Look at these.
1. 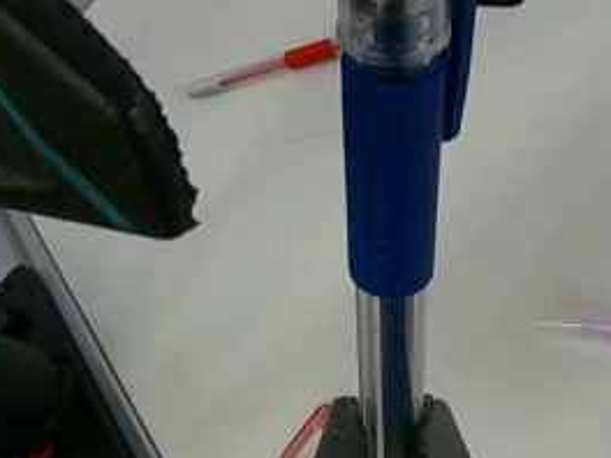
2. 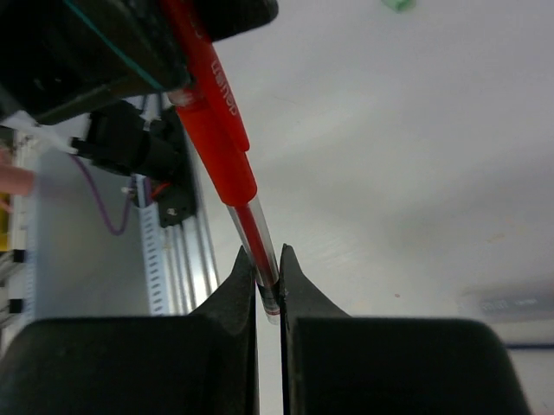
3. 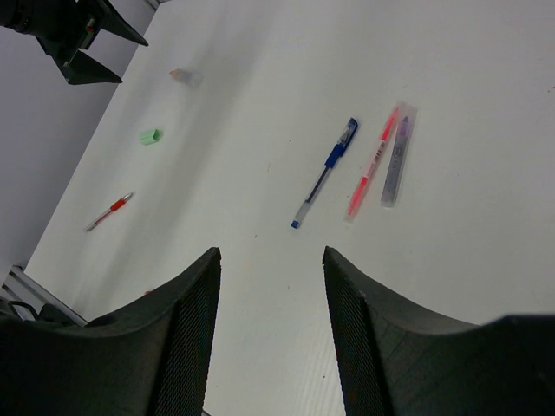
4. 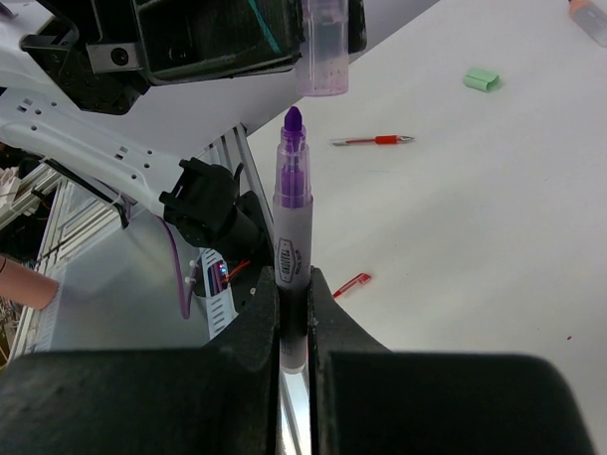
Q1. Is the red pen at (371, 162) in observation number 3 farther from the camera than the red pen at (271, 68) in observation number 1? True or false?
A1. false

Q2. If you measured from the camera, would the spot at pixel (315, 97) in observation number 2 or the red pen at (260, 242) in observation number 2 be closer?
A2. red pen at (260, 242) in observation number 2

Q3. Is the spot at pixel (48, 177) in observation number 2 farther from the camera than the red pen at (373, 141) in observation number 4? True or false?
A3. true

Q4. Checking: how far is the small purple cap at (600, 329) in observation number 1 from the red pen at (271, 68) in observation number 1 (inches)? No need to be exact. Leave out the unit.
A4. 10

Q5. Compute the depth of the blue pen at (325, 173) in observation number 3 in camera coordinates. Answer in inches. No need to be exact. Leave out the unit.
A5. 16

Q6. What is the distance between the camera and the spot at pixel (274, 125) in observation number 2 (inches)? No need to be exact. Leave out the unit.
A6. 18

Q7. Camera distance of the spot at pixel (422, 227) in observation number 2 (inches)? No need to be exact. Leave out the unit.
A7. 13

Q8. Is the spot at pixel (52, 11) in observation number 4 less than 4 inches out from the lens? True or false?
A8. false

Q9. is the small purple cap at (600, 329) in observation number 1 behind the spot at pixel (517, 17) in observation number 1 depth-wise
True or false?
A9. false

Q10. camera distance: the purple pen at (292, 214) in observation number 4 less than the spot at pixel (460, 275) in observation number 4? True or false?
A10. true

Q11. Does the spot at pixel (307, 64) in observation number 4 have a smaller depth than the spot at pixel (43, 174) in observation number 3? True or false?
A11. true

